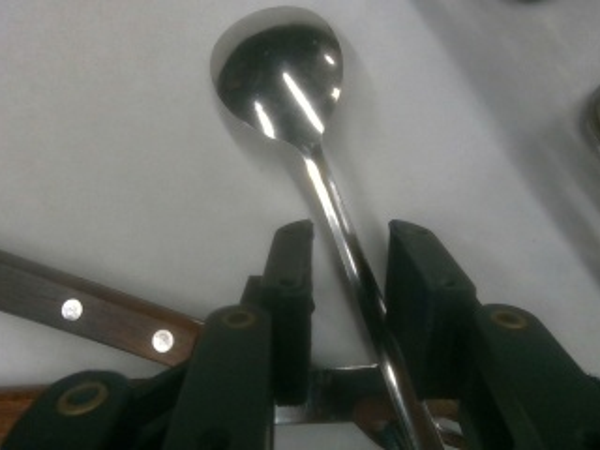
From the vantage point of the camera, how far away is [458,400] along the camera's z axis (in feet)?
0.24

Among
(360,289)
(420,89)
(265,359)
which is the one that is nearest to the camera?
(265,359)

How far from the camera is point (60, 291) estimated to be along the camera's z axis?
114mm

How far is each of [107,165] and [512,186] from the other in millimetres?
122

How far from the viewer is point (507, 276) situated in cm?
11.2

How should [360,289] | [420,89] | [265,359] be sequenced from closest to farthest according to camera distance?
1. [265,359]
2. [360,289]
3. [420,89]

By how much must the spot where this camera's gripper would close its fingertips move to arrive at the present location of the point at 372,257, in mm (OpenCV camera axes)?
(8, 3, 5)

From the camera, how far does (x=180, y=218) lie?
124mm

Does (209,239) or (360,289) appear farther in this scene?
(209,239)

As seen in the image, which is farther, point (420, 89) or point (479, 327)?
point (420, 89)

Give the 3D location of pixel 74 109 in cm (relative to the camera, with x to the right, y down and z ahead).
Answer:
(-7.2, -3.7, 13.1)

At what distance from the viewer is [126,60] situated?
5.16 inches

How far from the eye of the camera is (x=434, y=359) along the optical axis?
0.07m

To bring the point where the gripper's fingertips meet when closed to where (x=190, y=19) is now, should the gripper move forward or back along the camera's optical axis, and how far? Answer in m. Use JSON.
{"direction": "forward", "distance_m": 0.018}

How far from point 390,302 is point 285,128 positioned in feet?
0.18

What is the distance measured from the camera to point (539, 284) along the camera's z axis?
0.364ft

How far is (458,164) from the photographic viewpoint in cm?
11.7

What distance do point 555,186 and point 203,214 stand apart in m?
0.10

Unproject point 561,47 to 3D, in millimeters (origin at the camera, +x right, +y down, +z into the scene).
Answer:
(77, -52, 117)

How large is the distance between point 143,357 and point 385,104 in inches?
3.91

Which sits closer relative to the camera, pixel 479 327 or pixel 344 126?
pixel 479 327

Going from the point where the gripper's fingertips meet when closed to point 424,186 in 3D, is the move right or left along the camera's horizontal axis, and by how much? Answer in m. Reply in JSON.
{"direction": "right", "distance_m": 0.023}

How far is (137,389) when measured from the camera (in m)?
0.06

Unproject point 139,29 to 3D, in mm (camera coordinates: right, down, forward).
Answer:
(-51, -63, 132)

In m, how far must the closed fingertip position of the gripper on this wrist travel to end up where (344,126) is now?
0.04

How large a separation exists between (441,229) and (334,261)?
0.03 m

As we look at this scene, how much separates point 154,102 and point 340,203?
67mm
